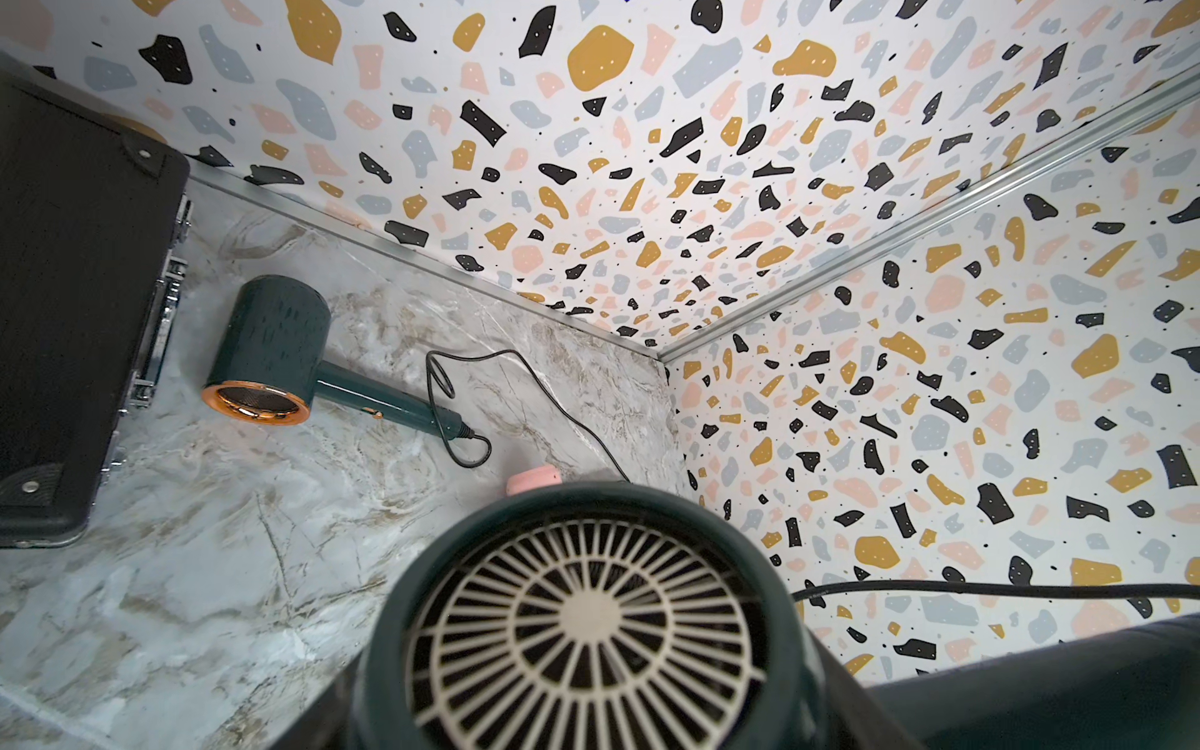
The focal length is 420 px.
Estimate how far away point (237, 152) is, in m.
0.438
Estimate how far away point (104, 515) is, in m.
0.300
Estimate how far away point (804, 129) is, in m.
0.549
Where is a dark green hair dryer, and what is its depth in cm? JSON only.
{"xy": [269, 376], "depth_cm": 34.1}
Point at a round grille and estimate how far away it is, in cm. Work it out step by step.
Position in the image: (589, 636)
Edge pixels: (413, 633), (764, 633)
Span in pixels = 764 - 413 = 351 px
True span: about 5.7 cm
Depth = focal length * true span / span in pixels = 420 * 5.7 / 351 = 6.8 cm
